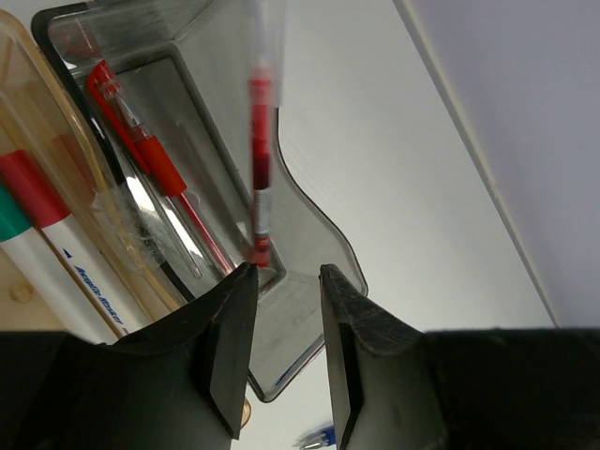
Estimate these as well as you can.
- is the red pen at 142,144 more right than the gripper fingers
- No
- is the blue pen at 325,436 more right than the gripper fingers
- Yes
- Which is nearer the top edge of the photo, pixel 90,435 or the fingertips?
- The fingertips
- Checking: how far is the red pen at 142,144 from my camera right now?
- ~6.5 inches
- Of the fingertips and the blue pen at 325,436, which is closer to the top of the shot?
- The fingertips
